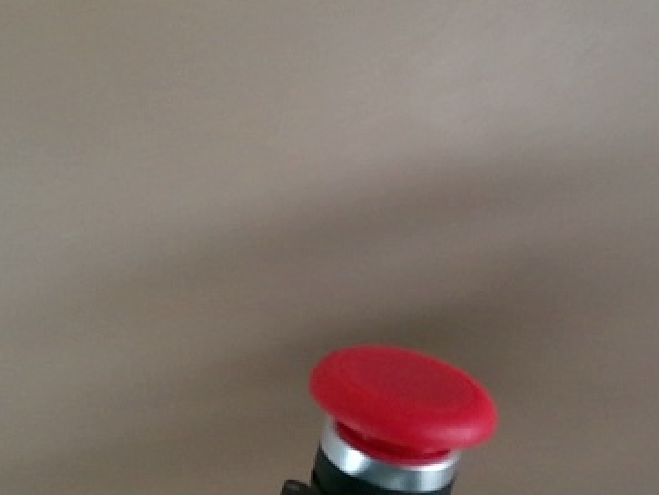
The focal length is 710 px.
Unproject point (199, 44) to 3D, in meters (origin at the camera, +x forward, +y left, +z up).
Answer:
(0.414, 0.072, 0.114)

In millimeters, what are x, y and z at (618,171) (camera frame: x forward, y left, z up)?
(384, -162, 43)

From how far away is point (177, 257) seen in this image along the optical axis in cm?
43.8

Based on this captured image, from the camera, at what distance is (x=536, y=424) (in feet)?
1.366

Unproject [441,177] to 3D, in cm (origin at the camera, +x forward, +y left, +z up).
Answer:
(40.2, -6.4, 4.0)

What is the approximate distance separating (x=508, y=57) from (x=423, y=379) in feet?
0.928

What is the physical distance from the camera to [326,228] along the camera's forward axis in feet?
1.375

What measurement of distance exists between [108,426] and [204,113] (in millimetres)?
212

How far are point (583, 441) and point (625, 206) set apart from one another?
0.478 feet

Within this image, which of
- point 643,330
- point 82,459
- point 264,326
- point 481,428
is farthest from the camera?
point 82,459

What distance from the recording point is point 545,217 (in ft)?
1.296

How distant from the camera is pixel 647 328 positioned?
39.5 cm

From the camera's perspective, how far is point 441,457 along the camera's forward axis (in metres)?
0.135

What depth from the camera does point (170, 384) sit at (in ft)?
1.491

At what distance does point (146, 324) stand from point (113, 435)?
8.1 cm

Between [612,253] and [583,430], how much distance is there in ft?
0.363

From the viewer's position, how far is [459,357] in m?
0.418

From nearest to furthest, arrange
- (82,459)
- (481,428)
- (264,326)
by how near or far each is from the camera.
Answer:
1. (481,428)
2. (264,326)
3. (82,459)

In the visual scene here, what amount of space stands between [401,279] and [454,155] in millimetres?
78

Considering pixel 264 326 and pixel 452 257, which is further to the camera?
pixel 264 326

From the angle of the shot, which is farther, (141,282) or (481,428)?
(141,282)

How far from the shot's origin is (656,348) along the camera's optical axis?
396 millimetres

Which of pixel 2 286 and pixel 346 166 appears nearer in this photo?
pixel 346 166
